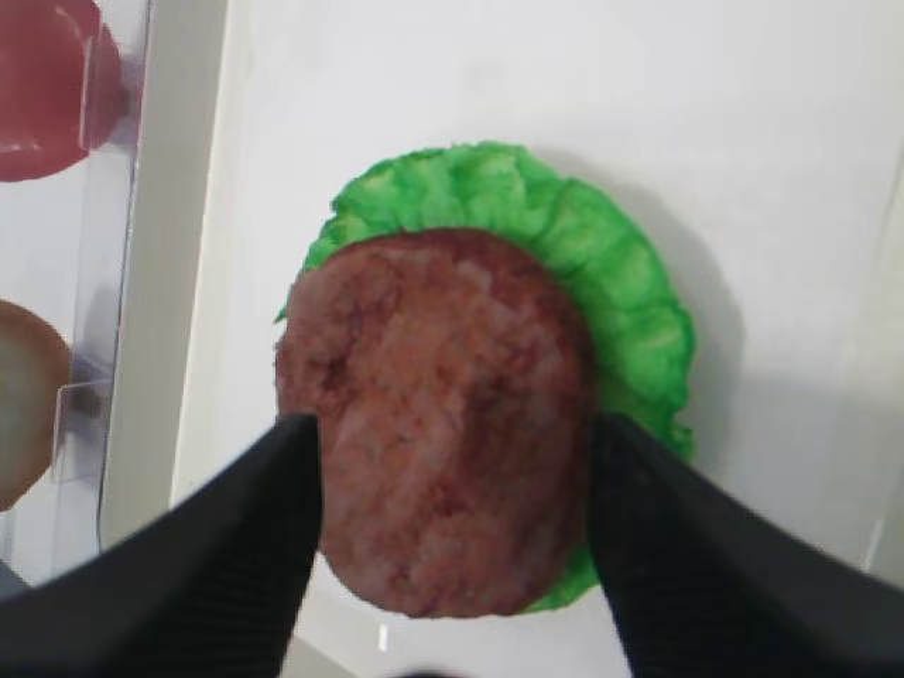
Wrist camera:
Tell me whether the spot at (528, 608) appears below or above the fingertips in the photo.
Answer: below
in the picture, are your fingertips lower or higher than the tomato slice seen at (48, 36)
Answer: lower
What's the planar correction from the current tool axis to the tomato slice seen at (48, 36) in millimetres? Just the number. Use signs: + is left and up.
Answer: (143, 70)
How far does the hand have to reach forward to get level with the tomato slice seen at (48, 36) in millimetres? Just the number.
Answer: 162
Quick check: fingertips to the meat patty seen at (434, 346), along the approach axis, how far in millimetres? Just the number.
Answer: 33
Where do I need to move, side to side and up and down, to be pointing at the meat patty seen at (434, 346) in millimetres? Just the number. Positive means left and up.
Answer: (4, 7)
